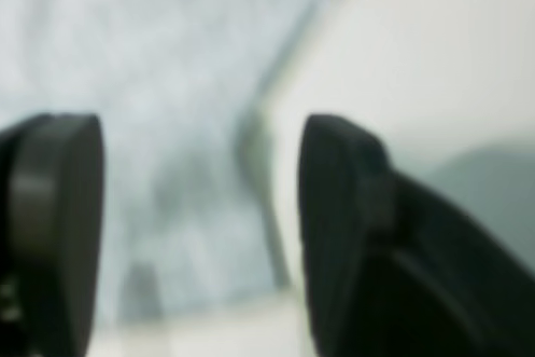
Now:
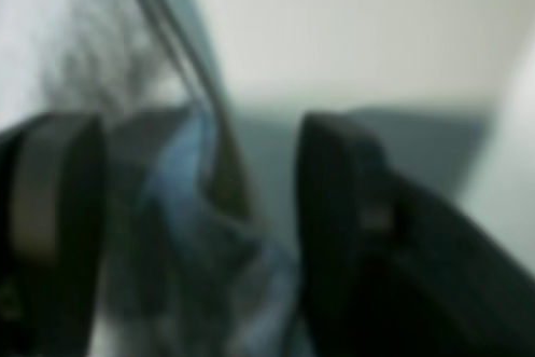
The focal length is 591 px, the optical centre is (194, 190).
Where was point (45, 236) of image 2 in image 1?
on the gripper
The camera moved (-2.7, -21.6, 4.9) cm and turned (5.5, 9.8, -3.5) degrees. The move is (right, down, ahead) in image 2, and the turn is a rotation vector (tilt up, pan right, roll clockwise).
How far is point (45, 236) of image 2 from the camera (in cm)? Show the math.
In image 1: it moves with the camera, so can't triangulate
Depth by eye ≈ 8.6 cm
